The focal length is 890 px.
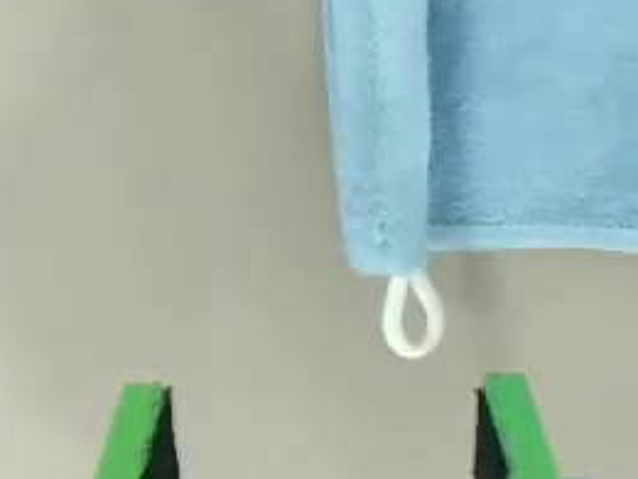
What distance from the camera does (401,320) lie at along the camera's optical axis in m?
0.325

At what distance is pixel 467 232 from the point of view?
1.004ft

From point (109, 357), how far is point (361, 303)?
114 millimetres

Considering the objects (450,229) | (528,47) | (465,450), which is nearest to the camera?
(528,47)

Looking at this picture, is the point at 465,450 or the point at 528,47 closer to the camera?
the point at 528,47

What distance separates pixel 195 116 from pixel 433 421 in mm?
145

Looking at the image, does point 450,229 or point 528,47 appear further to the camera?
point 450,229

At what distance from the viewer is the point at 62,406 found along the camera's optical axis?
1.258ft

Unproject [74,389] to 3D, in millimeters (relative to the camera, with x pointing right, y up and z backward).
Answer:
(-107, -66, -377)

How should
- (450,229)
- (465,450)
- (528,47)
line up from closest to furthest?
(528,47) < (450,229) < (465,450)

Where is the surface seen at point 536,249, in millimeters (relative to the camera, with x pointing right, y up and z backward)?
(75, -4, -303)

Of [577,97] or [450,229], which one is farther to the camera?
[450,229]

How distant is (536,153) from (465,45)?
4.3cm

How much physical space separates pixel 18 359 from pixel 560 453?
23.5 centimetres

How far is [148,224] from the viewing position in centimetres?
34.1

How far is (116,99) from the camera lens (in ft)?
1.072

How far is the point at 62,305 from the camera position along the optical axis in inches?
14.36

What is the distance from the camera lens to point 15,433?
0.398 metres

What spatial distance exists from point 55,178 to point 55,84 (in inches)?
1.50

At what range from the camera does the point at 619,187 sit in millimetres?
287

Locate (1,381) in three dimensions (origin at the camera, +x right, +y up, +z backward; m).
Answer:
(-0.146, -0.067, -0.389)

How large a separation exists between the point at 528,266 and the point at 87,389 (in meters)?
0.196

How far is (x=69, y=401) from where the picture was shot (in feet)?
1.250
